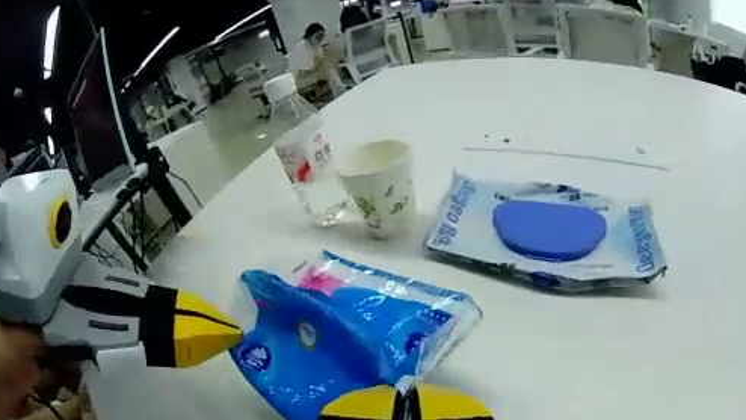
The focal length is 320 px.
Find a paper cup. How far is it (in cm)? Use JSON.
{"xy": [382, 182], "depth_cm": 27.7}
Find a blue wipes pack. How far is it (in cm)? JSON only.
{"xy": [343, 325], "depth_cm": 15.2}
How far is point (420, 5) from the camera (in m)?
4.256
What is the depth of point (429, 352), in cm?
12.6
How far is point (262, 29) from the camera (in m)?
4.337
